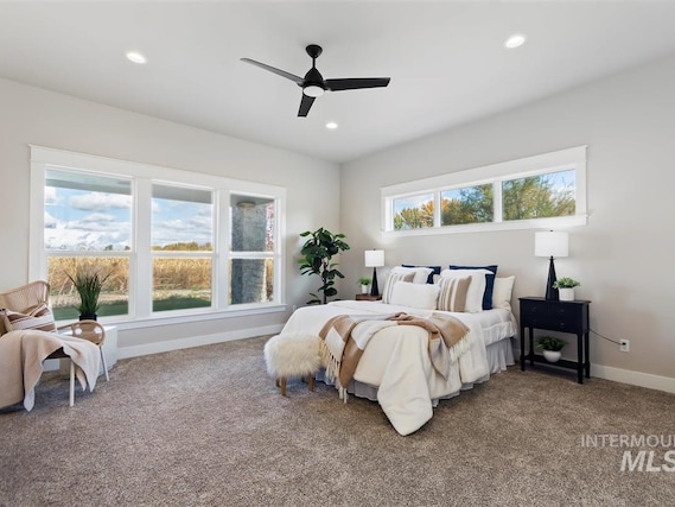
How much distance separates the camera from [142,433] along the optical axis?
2.38 m

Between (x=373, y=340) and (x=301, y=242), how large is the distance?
3.49m

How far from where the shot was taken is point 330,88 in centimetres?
289

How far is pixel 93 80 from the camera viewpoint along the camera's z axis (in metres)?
3.59

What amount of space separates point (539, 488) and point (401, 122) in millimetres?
4083

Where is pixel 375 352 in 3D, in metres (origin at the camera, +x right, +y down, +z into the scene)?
(0.30, 0.78, 2.72)

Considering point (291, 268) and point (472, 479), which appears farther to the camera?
point (291, 268)

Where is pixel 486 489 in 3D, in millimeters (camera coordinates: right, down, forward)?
(760, 1197, 1732)

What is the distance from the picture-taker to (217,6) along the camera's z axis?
252 centimetres

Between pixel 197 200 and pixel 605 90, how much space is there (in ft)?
16.6

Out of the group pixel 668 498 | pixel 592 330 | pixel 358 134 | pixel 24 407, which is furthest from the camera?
pixel 358 134

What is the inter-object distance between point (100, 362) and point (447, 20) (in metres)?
4.37

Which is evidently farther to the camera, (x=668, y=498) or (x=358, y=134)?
(x=358, y=134)

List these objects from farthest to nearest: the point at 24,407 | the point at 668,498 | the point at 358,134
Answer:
1. the point at 358,134
2. the point at 24,407
3. the point at 668,498

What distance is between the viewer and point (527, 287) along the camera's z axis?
3954mm

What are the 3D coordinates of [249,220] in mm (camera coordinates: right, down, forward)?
(-1392, -529, 5556)

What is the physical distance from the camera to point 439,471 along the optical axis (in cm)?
188

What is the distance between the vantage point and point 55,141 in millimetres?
3892

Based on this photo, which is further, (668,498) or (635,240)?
(635,240)

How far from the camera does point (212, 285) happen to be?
16.7ft

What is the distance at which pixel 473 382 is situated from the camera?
3112 millimetres

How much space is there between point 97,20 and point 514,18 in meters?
3.16

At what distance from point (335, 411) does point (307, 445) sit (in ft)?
1.75
